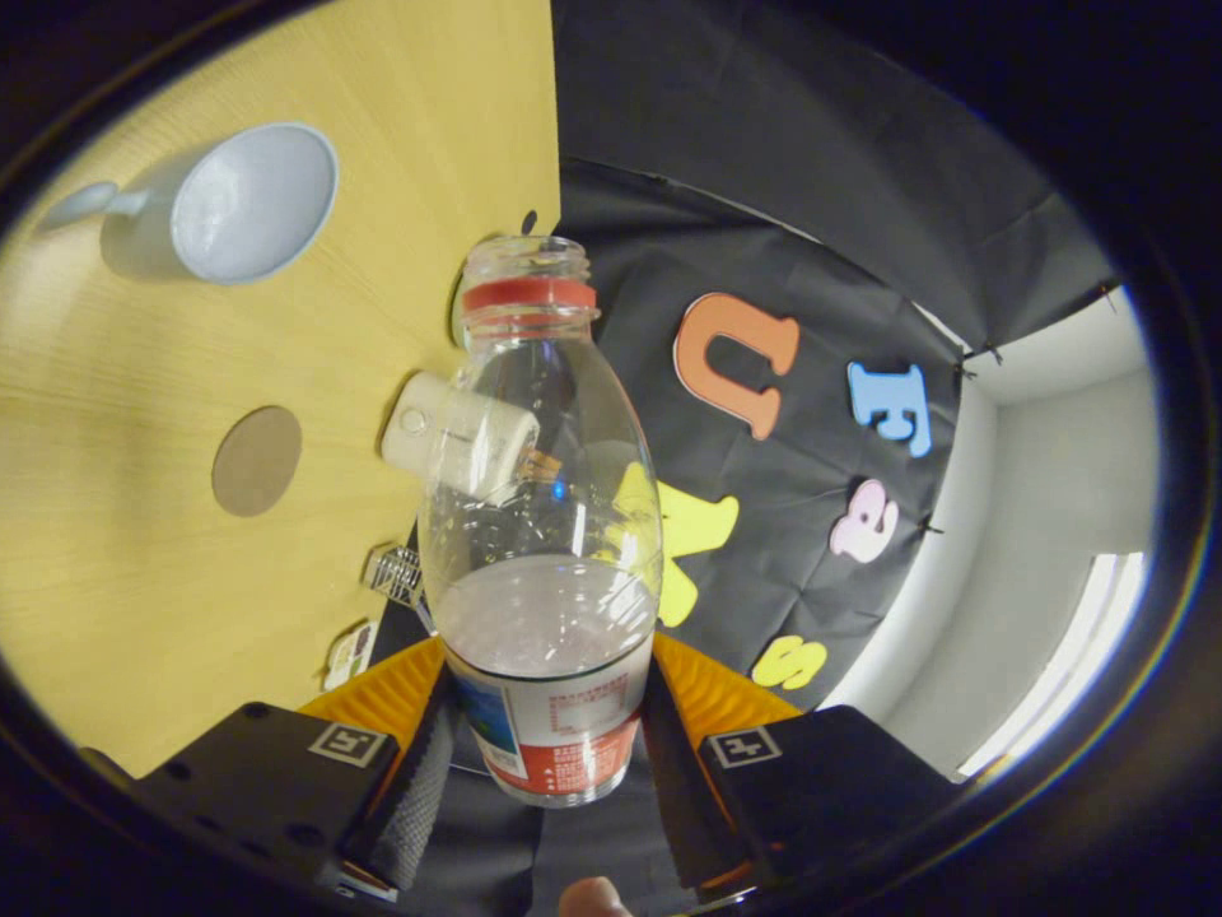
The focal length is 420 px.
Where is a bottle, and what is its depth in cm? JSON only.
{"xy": [541, 520], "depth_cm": 8.9}
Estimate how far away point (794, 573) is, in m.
0.91
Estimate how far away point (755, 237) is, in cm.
79.1
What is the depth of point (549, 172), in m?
0.57
